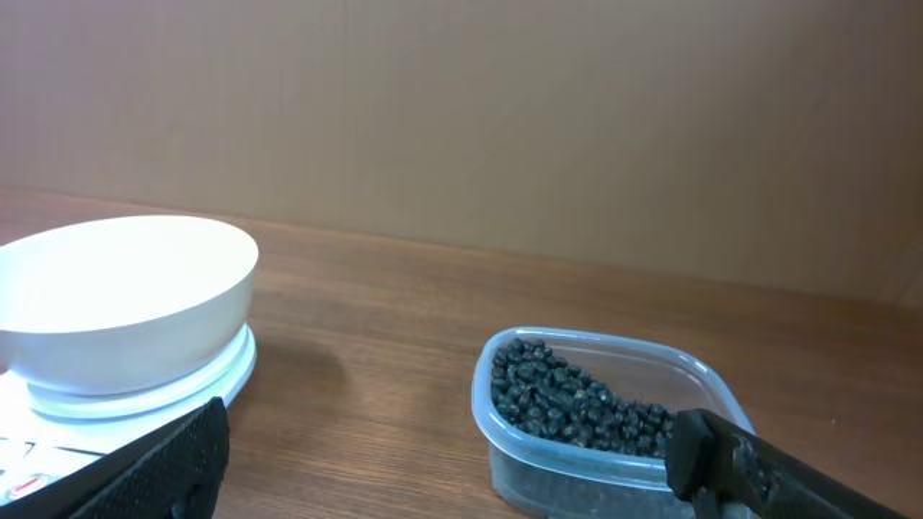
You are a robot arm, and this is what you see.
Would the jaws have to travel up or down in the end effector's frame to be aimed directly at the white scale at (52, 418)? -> Down
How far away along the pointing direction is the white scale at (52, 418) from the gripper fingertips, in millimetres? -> Approx. 142 mm
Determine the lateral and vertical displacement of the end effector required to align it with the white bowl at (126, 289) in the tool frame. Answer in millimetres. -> Left: 264 mm / down: 103 mm
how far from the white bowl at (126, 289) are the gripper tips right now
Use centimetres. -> Approx. 37.8 cm
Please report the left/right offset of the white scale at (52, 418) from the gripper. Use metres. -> Left: 0.247 m
